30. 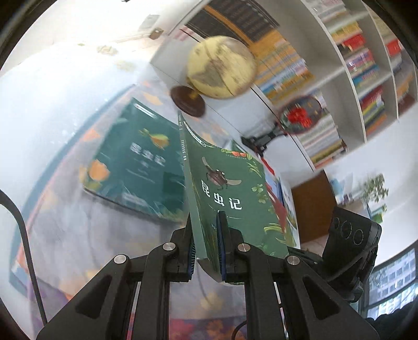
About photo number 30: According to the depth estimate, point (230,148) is 51 cm from the camera.
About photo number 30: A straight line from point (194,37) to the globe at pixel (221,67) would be 22 cm long.
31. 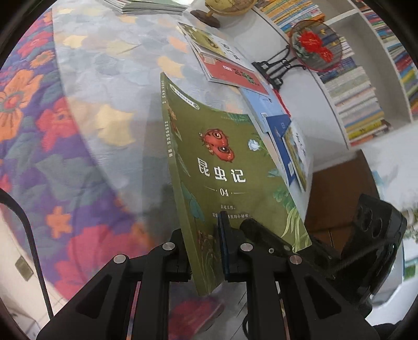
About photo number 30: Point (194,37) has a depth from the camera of 39 cm.
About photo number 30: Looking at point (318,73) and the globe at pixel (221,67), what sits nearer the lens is the globe at pixel (221,67).
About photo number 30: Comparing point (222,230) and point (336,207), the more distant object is point (336,207).
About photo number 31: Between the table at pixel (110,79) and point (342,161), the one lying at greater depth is point (342,161).
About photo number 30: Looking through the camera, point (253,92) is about 53 cm away.
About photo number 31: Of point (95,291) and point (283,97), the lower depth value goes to point (95,291).
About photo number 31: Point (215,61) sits 29 cm from the camera.
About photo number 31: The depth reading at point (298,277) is 5 cm.
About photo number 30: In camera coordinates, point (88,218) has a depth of 17 cm.
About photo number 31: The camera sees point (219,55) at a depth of 30 cm.
